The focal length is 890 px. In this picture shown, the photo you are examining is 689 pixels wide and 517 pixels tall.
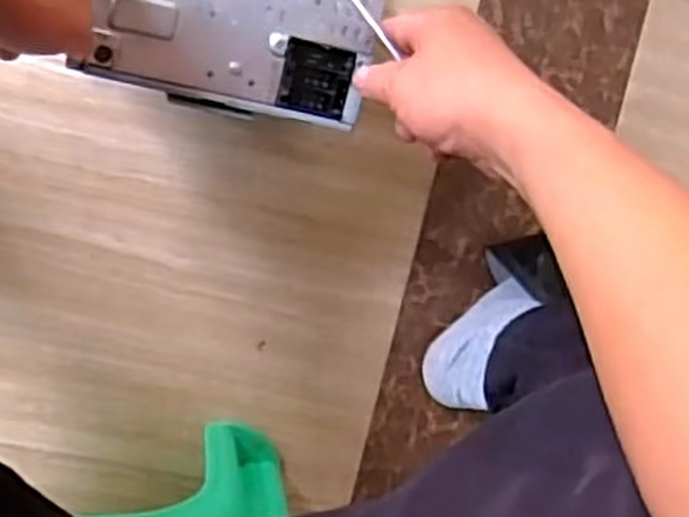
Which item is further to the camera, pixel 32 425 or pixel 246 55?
pixel 32 425

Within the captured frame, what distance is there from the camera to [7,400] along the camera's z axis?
2.305ft

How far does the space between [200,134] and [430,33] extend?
0.986ft

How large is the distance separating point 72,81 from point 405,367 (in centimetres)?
37.0

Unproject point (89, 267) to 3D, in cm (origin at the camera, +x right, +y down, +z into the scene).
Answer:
(-20.8, 0.6, 70.9)

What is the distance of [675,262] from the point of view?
1.102ft

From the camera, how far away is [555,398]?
47.3 centimetres

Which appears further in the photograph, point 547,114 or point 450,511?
point 450,511

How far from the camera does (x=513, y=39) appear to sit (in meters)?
0.764

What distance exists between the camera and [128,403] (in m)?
0.736

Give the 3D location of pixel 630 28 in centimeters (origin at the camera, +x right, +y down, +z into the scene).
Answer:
(25.0, -20.5, 79.9)

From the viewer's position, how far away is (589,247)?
1.195 ft

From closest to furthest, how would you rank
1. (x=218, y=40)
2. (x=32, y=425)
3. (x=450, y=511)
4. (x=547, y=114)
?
(x=547, y=114)
(x=450, y=511)
(x=218, y=40)
(x=32, y=425)

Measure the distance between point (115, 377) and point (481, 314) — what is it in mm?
308

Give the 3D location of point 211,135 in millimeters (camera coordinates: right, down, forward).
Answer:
(-110, -101, 713)

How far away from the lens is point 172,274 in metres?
0.729

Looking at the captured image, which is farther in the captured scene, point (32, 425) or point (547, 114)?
point (32, 425)

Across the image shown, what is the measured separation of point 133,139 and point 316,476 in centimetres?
32.7

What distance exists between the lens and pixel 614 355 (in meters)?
0.345

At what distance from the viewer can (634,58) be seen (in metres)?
0.804

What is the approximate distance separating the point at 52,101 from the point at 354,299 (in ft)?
0.980

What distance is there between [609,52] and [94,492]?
1.902 feet

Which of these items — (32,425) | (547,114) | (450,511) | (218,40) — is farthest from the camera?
(32,425)
